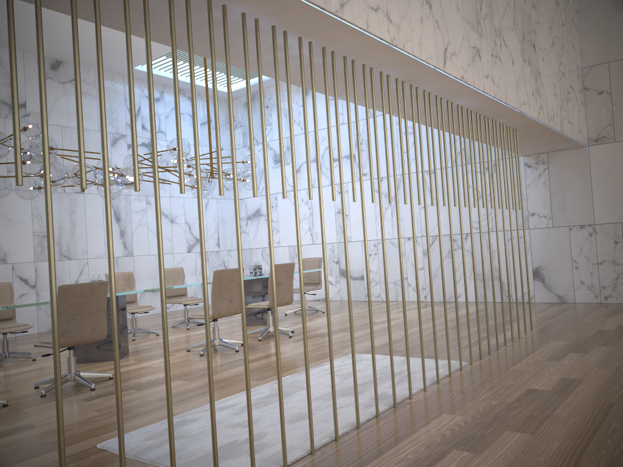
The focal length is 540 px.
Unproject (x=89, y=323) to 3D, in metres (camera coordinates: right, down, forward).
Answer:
(-2.10, 0.85, 5.10)

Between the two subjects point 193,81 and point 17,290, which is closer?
point 193,81

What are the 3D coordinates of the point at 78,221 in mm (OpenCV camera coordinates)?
(-4399, -224, 10199)

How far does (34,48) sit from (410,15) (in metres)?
8.09

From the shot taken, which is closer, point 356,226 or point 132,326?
point 132,326

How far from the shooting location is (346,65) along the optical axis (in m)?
3.63

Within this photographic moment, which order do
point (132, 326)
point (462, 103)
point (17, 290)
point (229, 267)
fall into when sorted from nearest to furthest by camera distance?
1. point (462, 103)
2. point (132, 326)
3. point (17, 290)
4. point (229, 267)

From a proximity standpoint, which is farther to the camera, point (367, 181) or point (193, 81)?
point (367, 181)

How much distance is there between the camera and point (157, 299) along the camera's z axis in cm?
1147

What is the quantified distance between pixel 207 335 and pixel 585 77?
831 cm

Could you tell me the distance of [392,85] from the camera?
4.55m

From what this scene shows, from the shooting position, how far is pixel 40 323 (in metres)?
9.51

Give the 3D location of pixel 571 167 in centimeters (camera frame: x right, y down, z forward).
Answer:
(421, -107, 874)

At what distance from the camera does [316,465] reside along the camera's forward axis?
2.92 metres

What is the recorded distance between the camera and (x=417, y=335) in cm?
673

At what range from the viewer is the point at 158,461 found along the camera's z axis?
122 inches

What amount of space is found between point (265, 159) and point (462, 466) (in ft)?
6.28

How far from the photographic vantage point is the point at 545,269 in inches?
355

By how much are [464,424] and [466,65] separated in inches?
116

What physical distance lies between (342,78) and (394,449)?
2748 millimetres

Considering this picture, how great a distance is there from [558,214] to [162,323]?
318 inches

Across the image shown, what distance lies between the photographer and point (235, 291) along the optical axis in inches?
260

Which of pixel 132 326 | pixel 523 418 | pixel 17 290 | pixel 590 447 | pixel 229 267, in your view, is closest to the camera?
pixel 590 447
